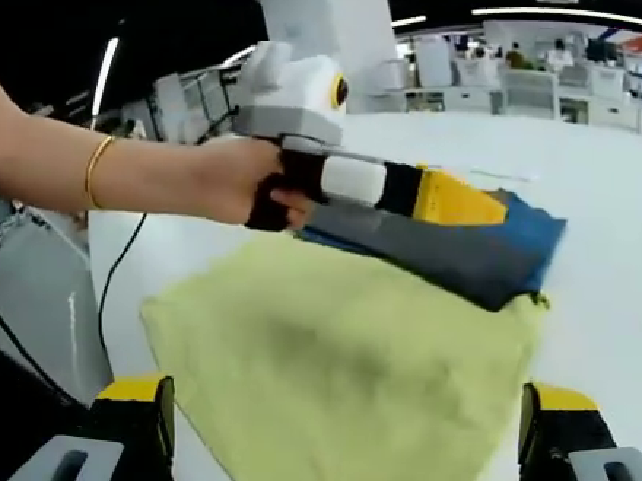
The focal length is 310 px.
Of the spot at pixel (294, 478) and the spot at pixel (505, 362), which one is farther from the camera?
the spot at pixel (505, 362)

Of the spot at pixel (258, 331) and the spot at pixel (339, 263), which one is farther from the camera?
the spot at pixel (339, 263)

Of the spot at pixel (603, 210) and the spot at pixel (275, 63), which one is farther from the camera?
the spot at pixel (603, 210)

How far does the spot at pixel (469, 369) lie from the point of view of this shot?
0.172 m

Find the real distance, not the image one, between the spot at pixel (339, 263) and the spot at pixel (294, 478).
0.216 m

Could you work out the distance between the spot at pixel (275, 63) and the spot at pixel (505, 362)?
0.250 m

Roughly how far is the spot at pixel (469, 369) from the spot at pixel (258, 331) in the actual scene?
0.170 m

